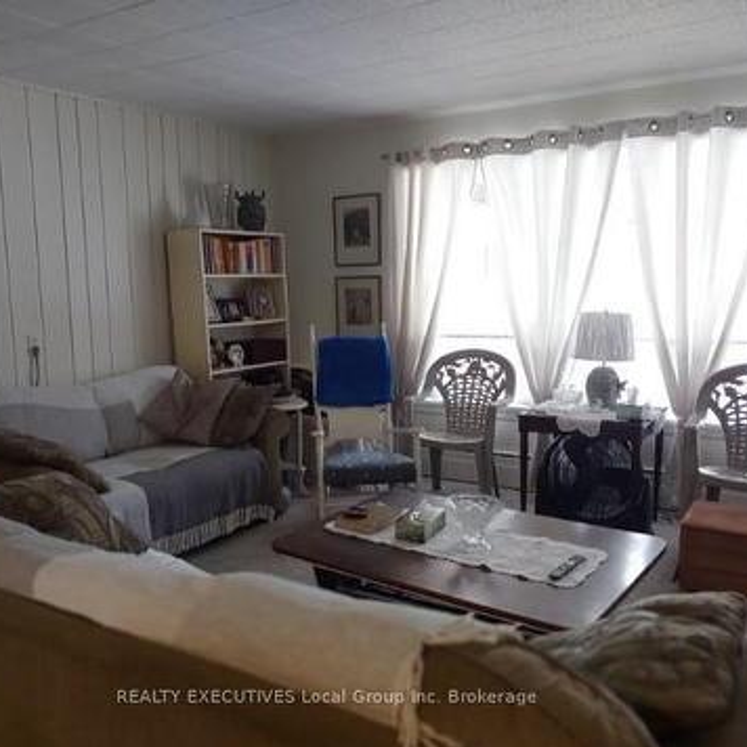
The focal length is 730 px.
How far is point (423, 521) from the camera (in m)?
2.66
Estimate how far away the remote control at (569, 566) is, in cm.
233.2
